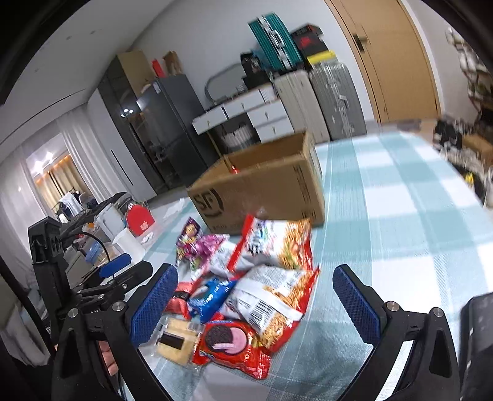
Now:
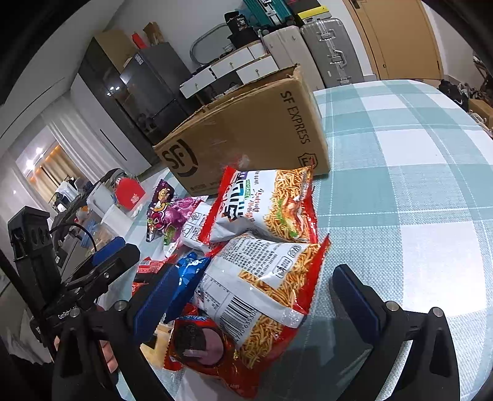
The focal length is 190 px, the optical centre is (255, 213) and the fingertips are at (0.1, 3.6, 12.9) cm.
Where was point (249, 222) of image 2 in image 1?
[266, 257]
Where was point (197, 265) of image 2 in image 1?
[228, 285]
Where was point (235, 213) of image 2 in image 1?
[257, 250]
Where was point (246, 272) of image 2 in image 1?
[267, 286]
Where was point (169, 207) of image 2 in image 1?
[198, 241]
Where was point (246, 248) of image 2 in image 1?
[265, 272]
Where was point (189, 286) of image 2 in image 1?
[219, 300]
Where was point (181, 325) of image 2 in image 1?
[211, 328]
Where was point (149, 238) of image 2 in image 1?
[177, 264]
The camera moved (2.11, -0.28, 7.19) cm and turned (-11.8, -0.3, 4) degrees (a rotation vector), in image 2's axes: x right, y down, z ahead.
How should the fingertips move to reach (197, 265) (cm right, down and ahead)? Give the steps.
Same point in image 1: (228, 285)
Lens distortion: small
Corrected for the turn = (228, 285) rotated by (11.8, 0.3, -4) degrees = (234, 244)
Shift in x = 234 - 197 = 37 px
Pixels from centre = 234 - 255 = -21 px
Depth = (focal length × move right - pixels from centre × move ahead) / shift = (190 × 2.11 - (-21) × 7.19) / 37 = (400.9 - (-150.99)) / 37 = 551.89 / 37 = 14.9 cm
Right of the camera ≈ -4.8 cm
Down from the camera ≈ 4.3 cm
Offset = (right, down, depth) - fingertips = (-4.8, 4.3, 14.9) - (0.1, 3.6, 12.9) = (-4.9, 0.7, 2.0) cm
Between the fingers? no
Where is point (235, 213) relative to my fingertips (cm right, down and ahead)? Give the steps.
Same point in image 1: (257, 250)
Lens distortion: small
Corrected for the turn = (257, 250) rotated by (11.8, 0.3, -4) degrees = (259, 210)
Shift in x = 259 - 235 = 24 px
Pixels from centre = 259 - 255 = 4 px
Depth = (focal length × move right - pixels from centre × move ahead) / shift = (190 × 2.11 - 4 × 7.19) / 24 = (400.9 - 28.76) / 24 = 372.14 / 24 = 15.5 cm
Right of the camera = (x - centre x) × depth / focal length = (235 - 255) × 15.5 / 190 = -1.6 cm
Down from the camera = (y - centre y) × depth / focal length = (213 - 213) × 15.5 / 190 = 0.0 cm
Offset = (right, down, depth) - fingertips = (-1.6, 0.0, 15.5) - (0.1, 3.6, 12.9) = (-1.7, -3.6, 2.6) cm
Between the fingers? no
